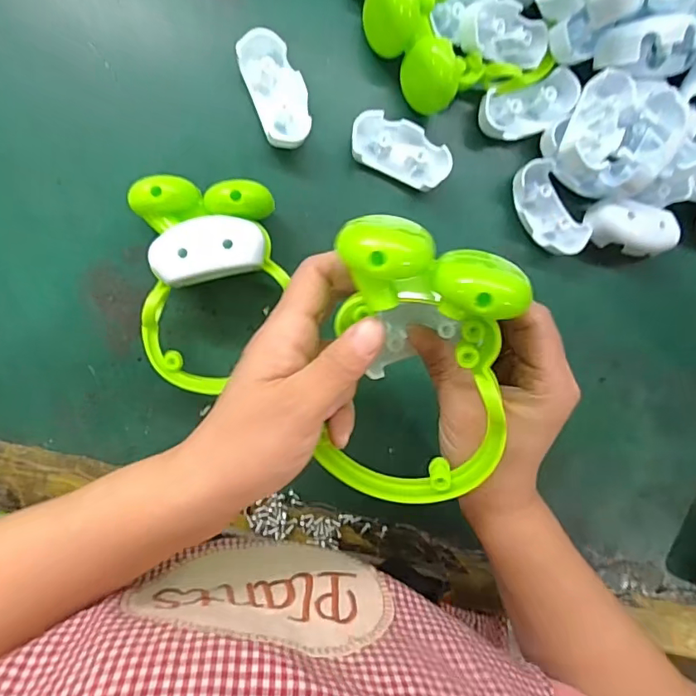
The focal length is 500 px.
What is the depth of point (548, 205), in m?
0.339
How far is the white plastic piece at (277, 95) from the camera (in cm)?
32.3
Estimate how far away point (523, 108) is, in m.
0.329
